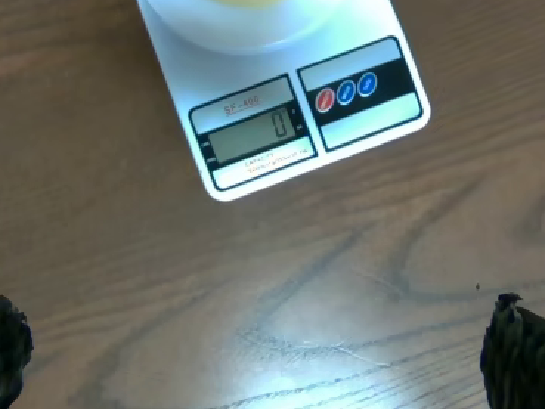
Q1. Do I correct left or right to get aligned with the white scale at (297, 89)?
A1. Right.

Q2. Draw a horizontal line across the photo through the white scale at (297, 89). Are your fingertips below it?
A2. Yes.

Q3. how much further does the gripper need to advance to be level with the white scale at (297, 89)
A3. Around 22.2 cm.

